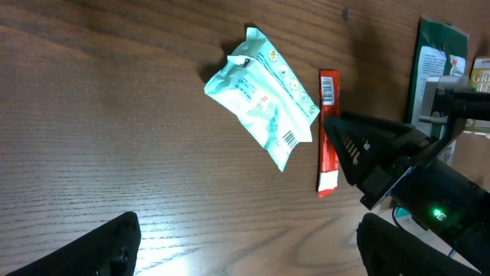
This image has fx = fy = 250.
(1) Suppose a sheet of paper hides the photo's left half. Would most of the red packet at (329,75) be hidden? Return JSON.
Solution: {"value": "no"}
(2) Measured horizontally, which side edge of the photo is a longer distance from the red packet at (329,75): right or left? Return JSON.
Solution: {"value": "left"}
